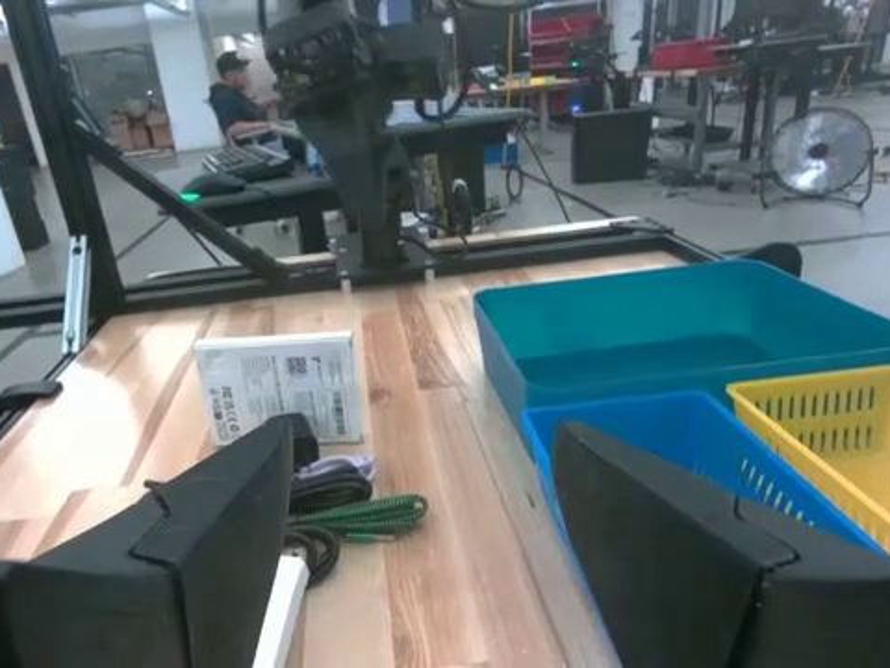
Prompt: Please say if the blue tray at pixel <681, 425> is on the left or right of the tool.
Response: right

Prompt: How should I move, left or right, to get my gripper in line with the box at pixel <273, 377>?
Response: left

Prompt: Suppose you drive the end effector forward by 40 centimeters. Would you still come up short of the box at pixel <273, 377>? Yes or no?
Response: no

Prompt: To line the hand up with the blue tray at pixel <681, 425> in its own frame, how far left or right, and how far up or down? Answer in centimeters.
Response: 17.6 centimeters right / 12.0 centimeters down

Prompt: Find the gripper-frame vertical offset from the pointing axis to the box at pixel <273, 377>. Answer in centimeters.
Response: 12.6 centimeters down

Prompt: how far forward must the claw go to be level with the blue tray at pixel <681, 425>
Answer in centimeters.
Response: roughly 22.3 centimeters

